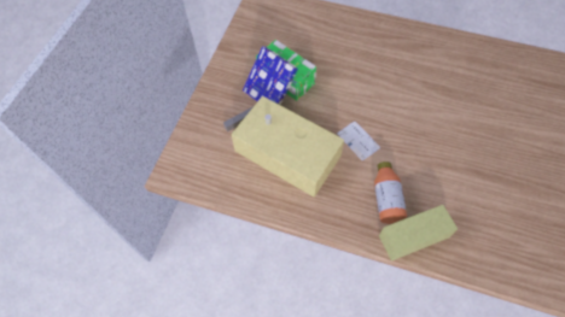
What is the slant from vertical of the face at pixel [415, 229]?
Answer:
90°
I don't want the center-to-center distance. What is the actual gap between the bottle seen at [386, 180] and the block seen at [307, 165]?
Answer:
7.9 centimetres
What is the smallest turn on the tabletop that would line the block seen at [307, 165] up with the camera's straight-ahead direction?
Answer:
56°
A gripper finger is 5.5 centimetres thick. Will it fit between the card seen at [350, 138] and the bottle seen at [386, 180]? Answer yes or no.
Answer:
no
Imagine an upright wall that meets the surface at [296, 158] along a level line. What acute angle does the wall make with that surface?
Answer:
90°
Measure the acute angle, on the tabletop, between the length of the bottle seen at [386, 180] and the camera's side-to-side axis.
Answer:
88°
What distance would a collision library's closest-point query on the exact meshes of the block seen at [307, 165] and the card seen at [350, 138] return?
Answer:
3.0 centimetres
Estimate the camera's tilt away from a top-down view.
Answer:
27°
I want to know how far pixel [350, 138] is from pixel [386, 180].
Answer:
14.6 centimetres
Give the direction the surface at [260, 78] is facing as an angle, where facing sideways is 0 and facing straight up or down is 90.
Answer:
40°
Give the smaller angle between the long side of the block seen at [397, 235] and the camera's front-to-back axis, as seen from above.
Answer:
71°
